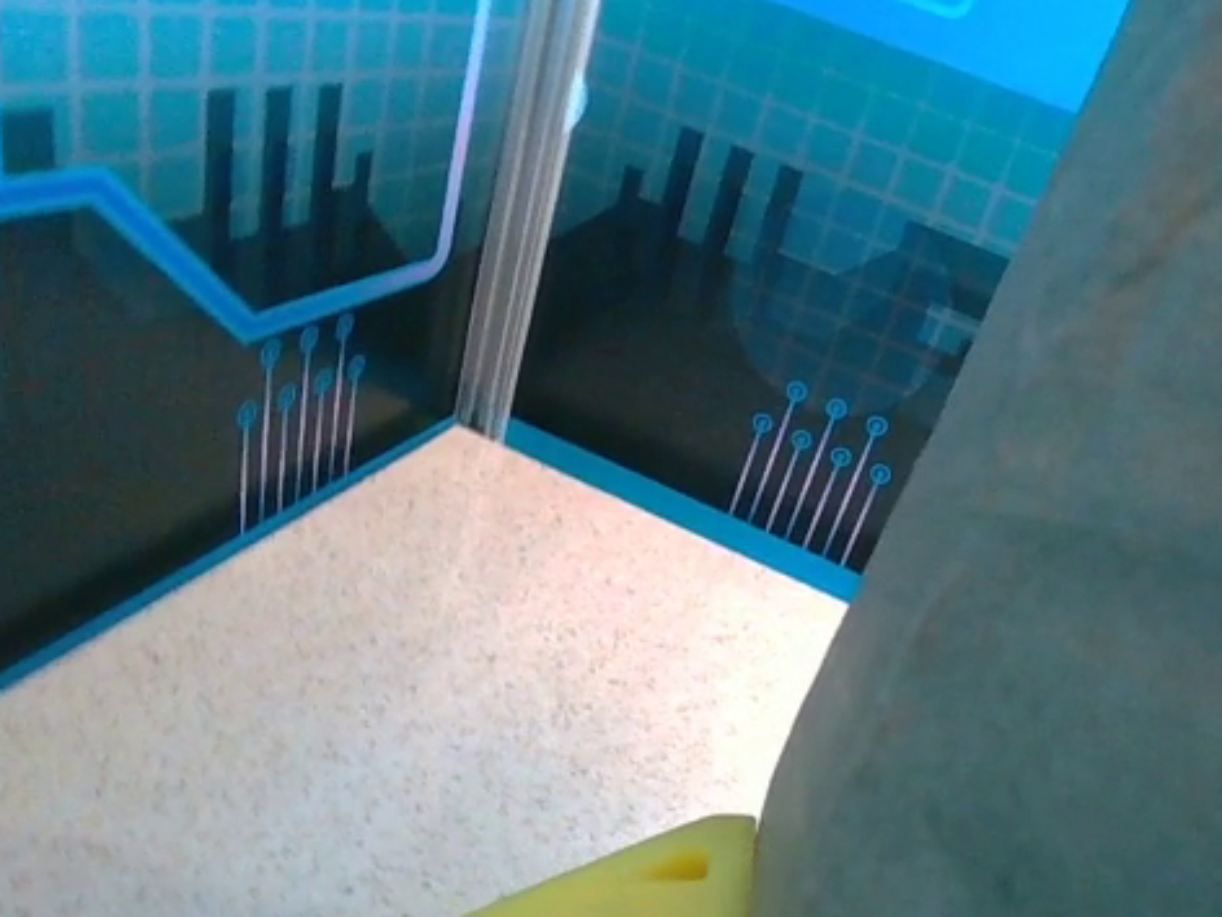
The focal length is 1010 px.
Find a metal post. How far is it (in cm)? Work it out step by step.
Location: (542, 130)
Endpoints: (502, 144), (565, 156)
Size in the image = √((565 - 502)² + (156 - 144)²) = 64 px
Physical size ≈ 5.1 cm
Depth = focal length · physical size / size in the image = 1010 · 5.1 / 64 = 80.5 cm
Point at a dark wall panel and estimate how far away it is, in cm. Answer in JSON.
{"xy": [179, 260], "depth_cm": 55.1}
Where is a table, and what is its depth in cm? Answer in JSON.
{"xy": [309, 726], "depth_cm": 56.6}
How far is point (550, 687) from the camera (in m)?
0.651
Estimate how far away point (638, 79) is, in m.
0.791
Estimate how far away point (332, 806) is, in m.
0.527
